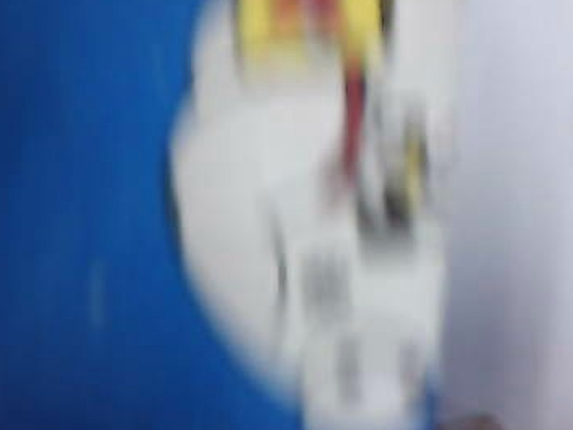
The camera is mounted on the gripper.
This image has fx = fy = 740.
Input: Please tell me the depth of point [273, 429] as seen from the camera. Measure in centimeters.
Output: 7.8cm
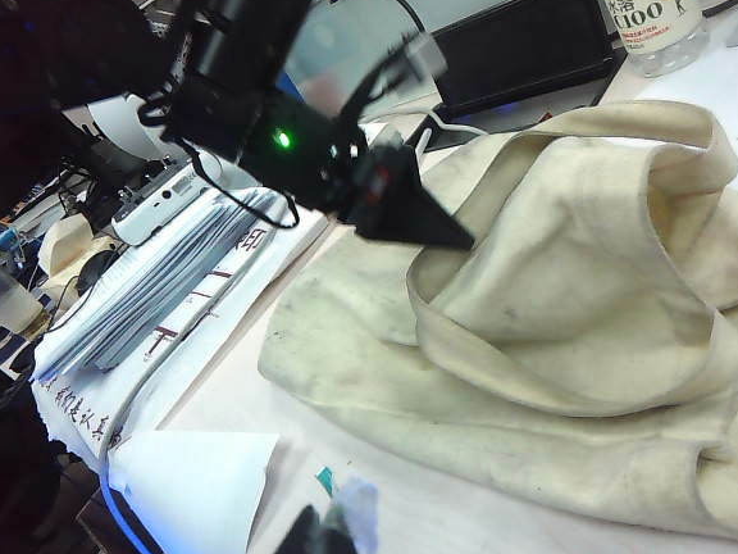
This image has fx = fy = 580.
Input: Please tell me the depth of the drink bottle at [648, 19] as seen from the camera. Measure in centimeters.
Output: 48.3cm
